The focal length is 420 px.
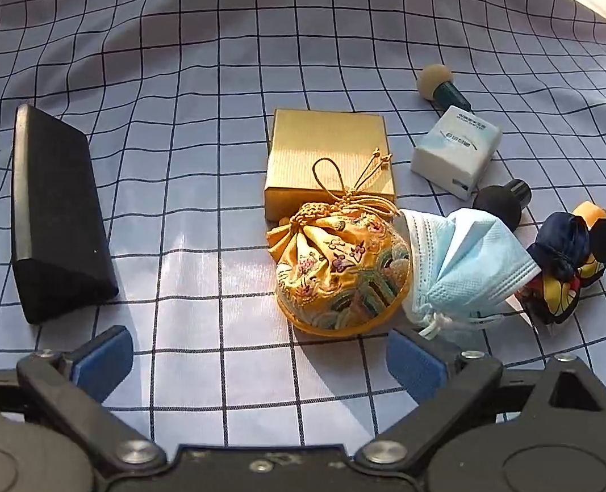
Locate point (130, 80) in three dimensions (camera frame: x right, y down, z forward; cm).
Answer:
(-16.9, -16.4, 37.5)

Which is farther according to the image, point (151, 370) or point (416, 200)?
point (416, 200)

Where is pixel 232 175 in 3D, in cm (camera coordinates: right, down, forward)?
(-5.3, -5.3, 31.5)

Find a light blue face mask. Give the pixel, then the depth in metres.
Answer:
[468,262], 0.231 metres

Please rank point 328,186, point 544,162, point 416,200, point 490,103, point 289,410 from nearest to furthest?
1. point 289,410
2. point 328,186
3. point 416,200
4. point 544,162
5. point 490,103

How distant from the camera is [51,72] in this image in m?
0.36

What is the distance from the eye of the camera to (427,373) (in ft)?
0.35

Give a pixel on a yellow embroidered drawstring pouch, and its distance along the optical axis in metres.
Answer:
[338, 273], 0.217 metres

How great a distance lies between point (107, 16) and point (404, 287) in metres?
0.40

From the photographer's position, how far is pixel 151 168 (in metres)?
0.32

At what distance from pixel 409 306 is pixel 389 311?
14 mm

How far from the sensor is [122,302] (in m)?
0.25

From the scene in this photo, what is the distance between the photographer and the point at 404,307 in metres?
0.23

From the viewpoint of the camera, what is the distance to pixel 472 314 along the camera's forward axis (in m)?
0.22

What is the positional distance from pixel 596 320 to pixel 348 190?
20.7cm

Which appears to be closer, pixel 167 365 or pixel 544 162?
pixel 167 365

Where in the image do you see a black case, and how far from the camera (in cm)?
(54,211), 23.2 cm

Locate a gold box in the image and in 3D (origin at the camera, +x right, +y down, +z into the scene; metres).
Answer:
(328, 135), at (0.019, -0.078, 0.295)

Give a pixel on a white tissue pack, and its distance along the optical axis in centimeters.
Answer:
(457,148), 30.2 centimeters

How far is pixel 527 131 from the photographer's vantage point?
1.197 feet

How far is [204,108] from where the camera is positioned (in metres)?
0.36

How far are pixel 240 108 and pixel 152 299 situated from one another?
0.20m
